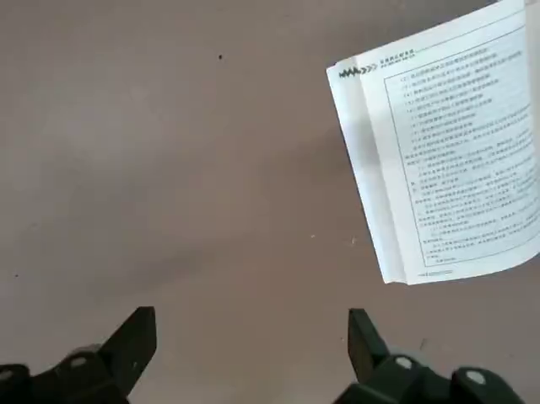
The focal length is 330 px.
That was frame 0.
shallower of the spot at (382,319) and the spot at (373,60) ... The spot at (373,60).
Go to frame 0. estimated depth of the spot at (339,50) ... 283 mm.
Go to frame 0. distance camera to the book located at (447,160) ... 286 mm.
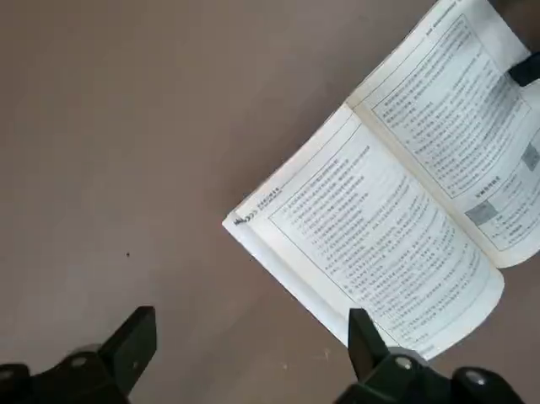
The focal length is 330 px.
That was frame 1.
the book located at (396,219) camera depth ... 291 mm.
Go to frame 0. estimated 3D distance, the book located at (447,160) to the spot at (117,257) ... 340 mm.
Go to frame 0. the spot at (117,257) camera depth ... 350 mm.
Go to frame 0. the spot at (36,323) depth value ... 380 mm.
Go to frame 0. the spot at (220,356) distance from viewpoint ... 404 mm.
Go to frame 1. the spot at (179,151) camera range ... 303 mm.
